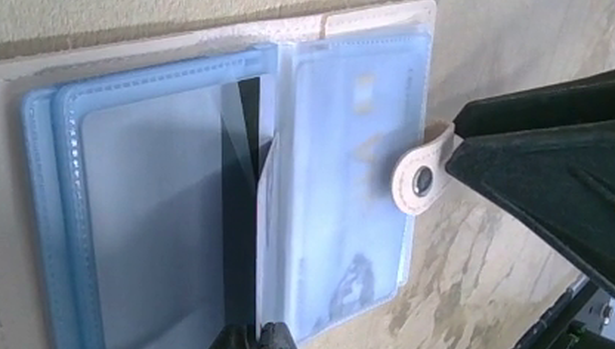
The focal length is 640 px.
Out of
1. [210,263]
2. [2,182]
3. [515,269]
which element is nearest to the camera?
[2,182]

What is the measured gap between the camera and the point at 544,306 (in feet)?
1.42

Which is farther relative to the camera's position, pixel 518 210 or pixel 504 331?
pixel 504 331

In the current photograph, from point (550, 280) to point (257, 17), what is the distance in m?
0.33

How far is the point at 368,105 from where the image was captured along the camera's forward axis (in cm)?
19.2

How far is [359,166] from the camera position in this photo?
19.6cm

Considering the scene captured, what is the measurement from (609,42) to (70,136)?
1.106 feet

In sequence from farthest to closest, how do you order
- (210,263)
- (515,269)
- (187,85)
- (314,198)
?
(515,269)
(314,198)
(210,263)
(187,85)

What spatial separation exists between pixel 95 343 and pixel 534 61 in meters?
0.24

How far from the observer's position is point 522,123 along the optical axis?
0.21 metres

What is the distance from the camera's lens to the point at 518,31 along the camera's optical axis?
0.913 ft

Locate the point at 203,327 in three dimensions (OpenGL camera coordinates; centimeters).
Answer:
(-2.8, -4.1, -16.9)

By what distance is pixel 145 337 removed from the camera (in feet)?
0.51

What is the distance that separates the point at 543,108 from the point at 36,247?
16.1 centimetres

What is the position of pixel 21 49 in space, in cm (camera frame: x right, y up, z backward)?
(-5.4, 2.3, -12.0)

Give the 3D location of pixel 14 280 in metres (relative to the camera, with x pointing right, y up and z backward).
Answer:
(-0.061, -0.022, -0.129)

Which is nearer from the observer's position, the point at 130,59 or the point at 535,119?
the point at 130,59

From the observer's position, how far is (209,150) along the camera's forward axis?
15.2 cm

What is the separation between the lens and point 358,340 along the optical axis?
247 mm

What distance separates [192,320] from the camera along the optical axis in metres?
0.17

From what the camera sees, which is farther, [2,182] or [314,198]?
[314,198]

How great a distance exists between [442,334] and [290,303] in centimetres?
14.6

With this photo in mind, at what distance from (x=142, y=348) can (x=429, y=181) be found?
0.11m
